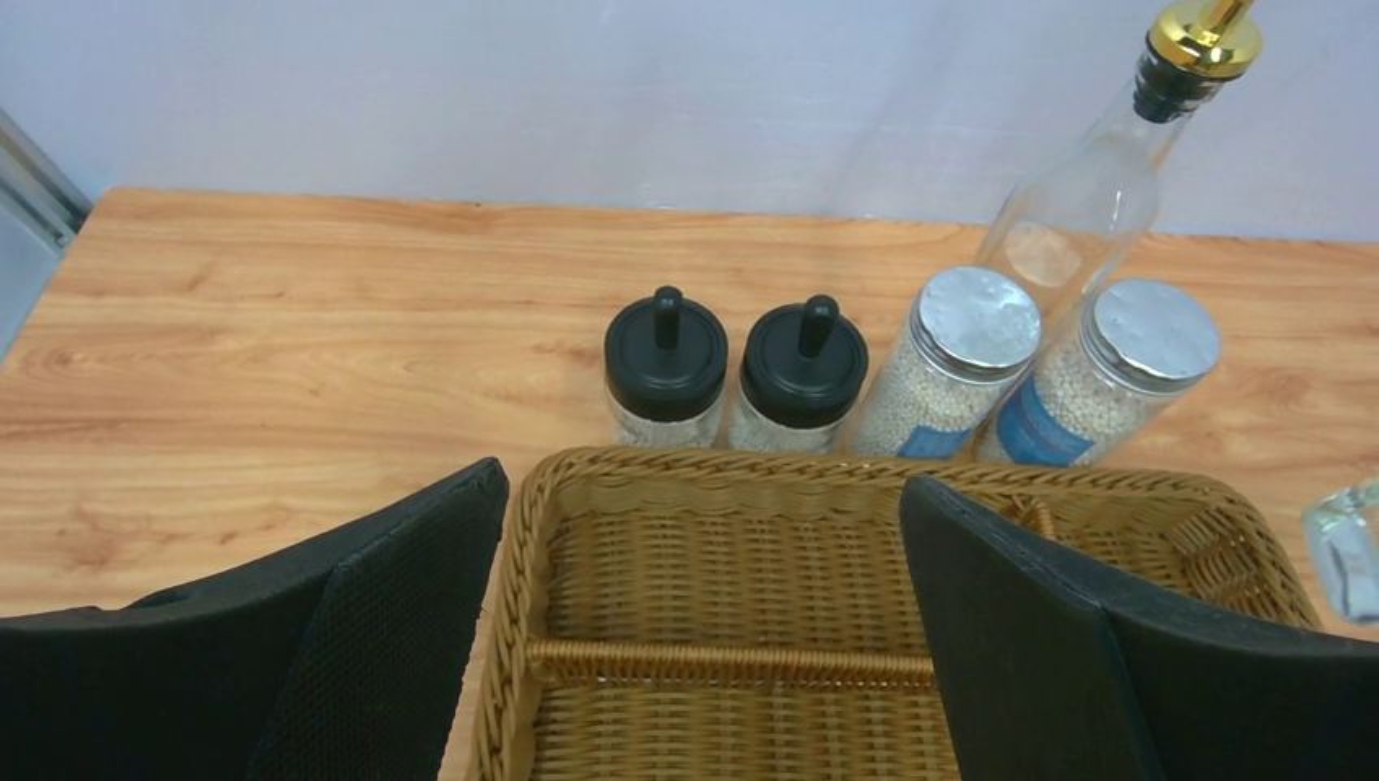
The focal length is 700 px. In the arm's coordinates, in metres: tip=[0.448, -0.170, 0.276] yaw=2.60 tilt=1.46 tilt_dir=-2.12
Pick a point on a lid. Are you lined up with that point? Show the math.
Lid: pixel (662, 340)
Where the gripper would land, going straight down: (674, 704)
Offset right in the image ≈ -0.014 m
Offset up in the image ≈ 0.140 m
Image right, in the arm's axes = (cos(yaw), sin(yaw)) = (cos(2.60), sin(2.60)) = (-0.857, 0.516)
Image up, in the arm's axes = (-sin(yaw), cos(yaw)) = (-0.516, -0.857)
Move = offset right · image right + offset up · image up = -0.014 · (-0.857, 0.516) + 0.140 · (-0.516, -0.857) = (-0.060, -0.127) m
New position = tip + move = (0.448, -0.170) + (-0.060, -0.127) = (0.388, -0.297) m
Distance to move = √((-0.060)² + (-0.127)²) = 0.140 m
Lined up (within 0.02 m)? 0.140 ≥ 0.02, so no
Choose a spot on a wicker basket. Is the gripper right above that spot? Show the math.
Wicker basket: pixel (706, 654)
Where the gripper would land, going straight down: (674, 704)
Offset right in the image ≈ 0.013 m
Offset up in the image ≈ 0.012 m
Image right, in the arm's axes = (cos(yaw), sin(yaw)) = (cos(2.60), sin(2.60)) = (-0.857, 0.516)
Image up, in the arm's axes = (-sin(yaw), cos(yaw)) = (-0.516, -0.857)
Move = offset right · image right + offset up · image up = 0.013 · (-0.857, 0.516) + 0.012 · (-0.516, -0.857) = (-0.017, -0.004) m
New position = tip + move = (0.448, -0.170) + (-0.017, -0.004) = (0.431, -0.174) m
Distance to move = √((-0.017)² + (-0.004)²) = 0.017 m
Lined up (within 0.02 m)? 0.017 < 0.02, so yes
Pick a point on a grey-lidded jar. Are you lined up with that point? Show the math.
Grey-lidded jar: pixel (965, 349)
Where the gripper would land, going straight down: (674, 704)
Offset right in the image ≈ 0.118 m
Offset up in the image ≈ 0.121 m
Image right, in the arm's axes = (cos(yaw), sin(yaw)) = (cos(2.60), sin(2.60)) = (-0.857, 0.516)
Image up, in the arm's axes = (-sin(yaw), cos(yaw)) = (-0.516, -0.857)
Move = offset right · image right + offset up · image up = 0.118 · (-0.857, 0.516) + 0.121 · (-0.516, -0.857) = (-0.164, -0.043) m
New position = tip + move = (0.448, -0.170) + (-0.164, -0.043) = (0.284, -0.213) m
Distance to move = √((-0.164)² + (-0.043)²) = 0.170 m
Lined up (within 0.02 m)? 0.170 ≥ 0.02, so no
